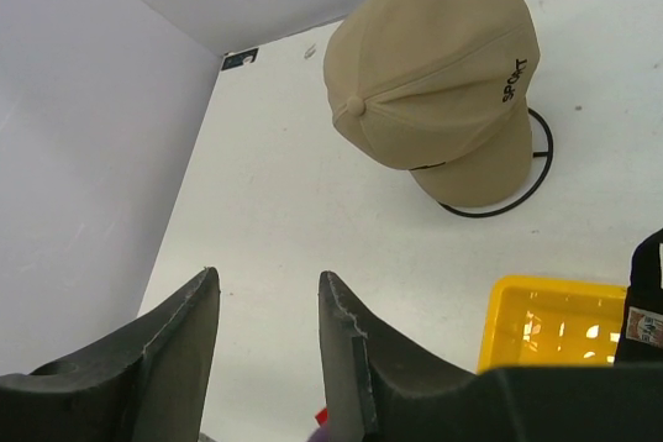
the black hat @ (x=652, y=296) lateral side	right
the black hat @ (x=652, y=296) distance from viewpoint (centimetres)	34
